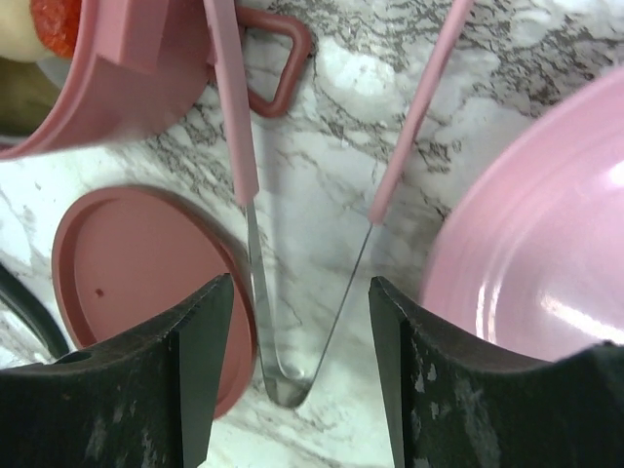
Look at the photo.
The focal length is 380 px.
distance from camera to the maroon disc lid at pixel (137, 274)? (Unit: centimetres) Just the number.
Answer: 22.0
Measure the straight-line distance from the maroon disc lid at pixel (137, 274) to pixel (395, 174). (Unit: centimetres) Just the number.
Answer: 16.4
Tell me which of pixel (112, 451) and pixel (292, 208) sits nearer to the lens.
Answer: pixel (112, 451)
